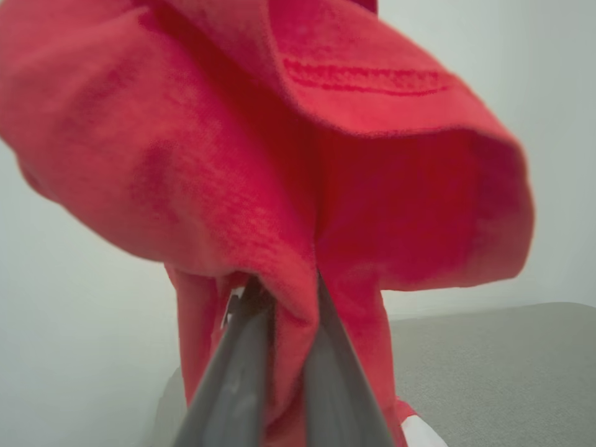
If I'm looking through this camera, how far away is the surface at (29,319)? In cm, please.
The surface at (29,319) sits about 51.0 cm away.
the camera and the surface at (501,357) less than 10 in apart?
no
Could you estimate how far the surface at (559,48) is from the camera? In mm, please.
About 625 mm.
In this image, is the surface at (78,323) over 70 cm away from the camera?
no
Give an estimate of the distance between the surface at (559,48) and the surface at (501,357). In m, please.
Straight line: 0.635 m.
